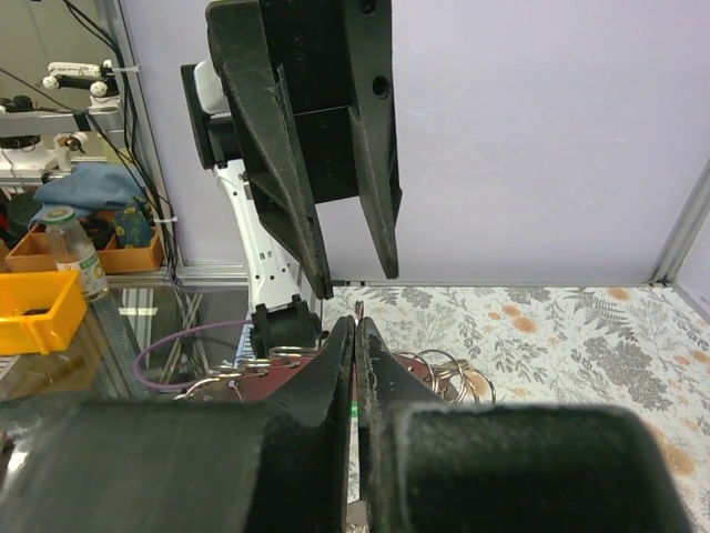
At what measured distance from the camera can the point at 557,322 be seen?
774 millimetres

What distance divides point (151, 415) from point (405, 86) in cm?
74.7

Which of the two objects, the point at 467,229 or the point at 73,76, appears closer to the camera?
the point at 467,229

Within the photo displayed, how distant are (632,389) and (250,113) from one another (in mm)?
709

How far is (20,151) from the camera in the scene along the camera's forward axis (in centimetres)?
116.3

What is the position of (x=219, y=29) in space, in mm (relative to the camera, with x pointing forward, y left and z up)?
(164, 53, 92)

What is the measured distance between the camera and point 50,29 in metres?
1.935

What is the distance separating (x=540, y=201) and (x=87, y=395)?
831 millimetres

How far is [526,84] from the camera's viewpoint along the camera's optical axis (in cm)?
70.7

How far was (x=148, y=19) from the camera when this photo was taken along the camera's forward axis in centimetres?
62.9

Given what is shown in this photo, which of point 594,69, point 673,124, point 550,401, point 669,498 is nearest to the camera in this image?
point 669,498

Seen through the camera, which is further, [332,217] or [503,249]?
[503,249]

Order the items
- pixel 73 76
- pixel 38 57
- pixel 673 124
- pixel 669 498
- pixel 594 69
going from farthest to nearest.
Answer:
pixel 38 57
pixel 73 76
pixel 673 124
pixel 594 69
pixel 669 498

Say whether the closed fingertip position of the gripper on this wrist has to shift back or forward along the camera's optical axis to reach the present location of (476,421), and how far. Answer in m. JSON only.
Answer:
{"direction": "back", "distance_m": 0.116}

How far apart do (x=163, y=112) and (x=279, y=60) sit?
24.53 inches

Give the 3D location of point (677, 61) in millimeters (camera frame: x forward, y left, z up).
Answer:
(692, -513, 338)

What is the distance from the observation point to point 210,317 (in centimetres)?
77.6

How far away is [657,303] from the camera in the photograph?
32.47 inches

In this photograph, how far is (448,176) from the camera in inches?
31.37

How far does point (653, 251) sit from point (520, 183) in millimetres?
353

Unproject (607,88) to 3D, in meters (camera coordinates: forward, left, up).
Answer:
(0.714, -0.413, 0.304)

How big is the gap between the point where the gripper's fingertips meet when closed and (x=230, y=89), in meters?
0.107

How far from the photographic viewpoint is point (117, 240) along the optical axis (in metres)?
0.869

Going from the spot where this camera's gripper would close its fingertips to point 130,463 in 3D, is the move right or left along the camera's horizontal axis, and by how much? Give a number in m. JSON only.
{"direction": "left", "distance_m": 0.016}

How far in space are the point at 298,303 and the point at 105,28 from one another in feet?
1.628

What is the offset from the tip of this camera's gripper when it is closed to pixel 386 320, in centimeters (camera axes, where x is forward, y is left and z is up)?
(61.8, -4.9, -6.7)
